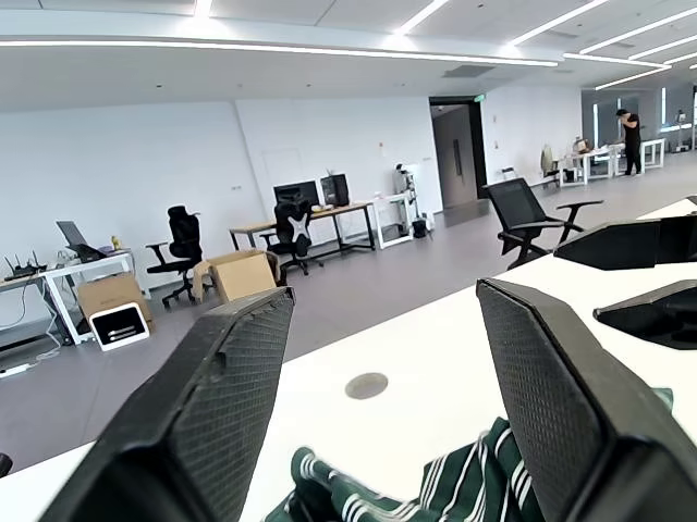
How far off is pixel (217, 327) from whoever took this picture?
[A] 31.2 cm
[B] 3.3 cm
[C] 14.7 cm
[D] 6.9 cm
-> D
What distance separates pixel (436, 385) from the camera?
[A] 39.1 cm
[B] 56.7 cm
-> A
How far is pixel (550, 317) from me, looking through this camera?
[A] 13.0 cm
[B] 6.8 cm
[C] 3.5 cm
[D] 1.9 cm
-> B
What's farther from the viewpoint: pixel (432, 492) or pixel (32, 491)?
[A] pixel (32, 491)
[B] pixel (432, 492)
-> A
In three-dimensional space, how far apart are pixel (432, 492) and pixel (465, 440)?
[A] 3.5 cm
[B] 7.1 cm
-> B
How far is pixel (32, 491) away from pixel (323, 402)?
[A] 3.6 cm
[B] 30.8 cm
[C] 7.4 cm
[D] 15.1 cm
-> B
